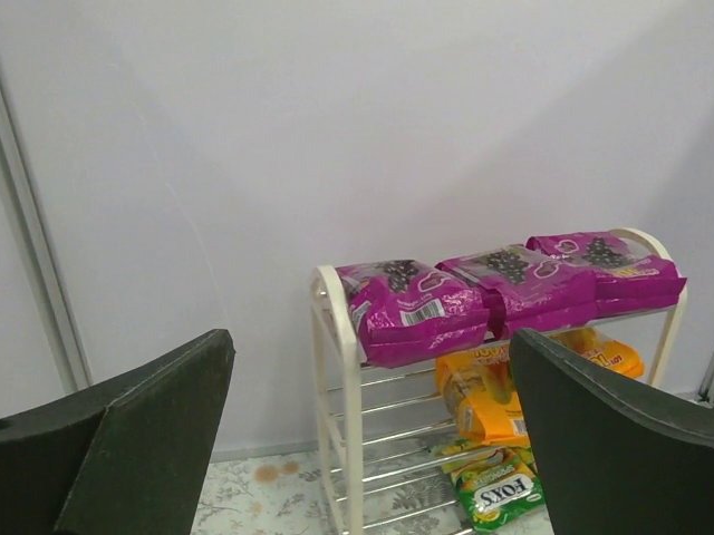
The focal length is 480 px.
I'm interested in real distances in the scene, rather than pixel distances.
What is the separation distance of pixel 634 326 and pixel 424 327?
63.6 centimetres

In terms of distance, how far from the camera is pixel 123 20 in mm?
577

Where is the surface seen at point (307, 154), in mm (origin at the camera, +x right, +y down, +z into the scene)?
(-68, -157, 671)

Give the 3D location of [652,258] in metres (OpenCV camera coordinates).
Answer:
(0.375, -0.012, 0.587)

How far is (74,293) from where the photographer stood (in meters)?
0.704

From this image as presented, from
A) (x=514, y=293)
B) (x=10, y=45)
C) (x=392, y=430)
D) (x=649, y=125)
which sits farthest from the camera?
(x=392, y=430)

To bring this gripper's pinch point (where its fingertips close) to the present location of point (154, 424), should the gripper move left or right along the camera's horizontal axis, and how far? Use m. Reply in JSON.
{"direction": "left", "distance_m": 0.046}

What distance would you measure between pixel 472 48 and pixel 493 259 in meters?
0.296

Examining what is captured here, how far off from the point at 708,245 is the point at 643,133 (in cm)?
28.2

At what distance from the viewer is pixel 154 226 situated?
0.682 m

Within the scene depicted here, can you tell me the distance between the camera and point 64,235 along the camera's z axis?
0.669m

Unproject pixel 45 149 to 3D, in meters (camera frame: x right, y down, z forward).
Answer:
(-0.393, -0.148, 0.622)

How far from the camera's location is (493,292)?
50.0 cm

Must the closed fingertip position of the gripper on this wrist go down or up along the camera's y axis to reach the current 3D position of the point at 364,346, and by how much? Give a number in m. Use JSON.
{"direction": "down", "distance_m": 0.055}

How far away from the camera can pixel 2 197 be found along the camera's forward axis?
2.024ft

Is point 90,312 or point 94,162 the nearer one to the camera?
point 94,162

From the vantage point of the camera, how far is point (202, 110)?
0.630 meters

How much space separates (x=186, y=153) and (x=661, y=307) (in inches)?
24.94

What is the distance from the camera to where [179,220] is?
68.4cm

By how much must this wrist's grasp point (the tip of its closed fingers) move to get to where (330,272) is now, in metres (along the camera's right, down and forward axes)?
(-0.034, -0.015, 0.382)

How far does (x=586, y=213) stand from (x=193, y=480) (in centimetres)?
79.4

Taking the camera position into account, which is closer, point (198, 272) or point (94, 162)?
point (94, 162)

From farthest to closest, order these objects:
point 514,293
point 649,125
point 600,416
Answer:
1. point 649,125
2. point 514,293
3. point 600,416

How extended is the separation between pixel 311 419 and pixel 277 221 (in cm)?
37.7

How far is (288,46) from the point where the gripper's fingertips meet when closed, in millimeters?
559

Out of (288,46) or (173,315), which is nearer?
(288,46)

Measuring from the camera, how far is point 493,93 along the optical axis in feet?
2.206
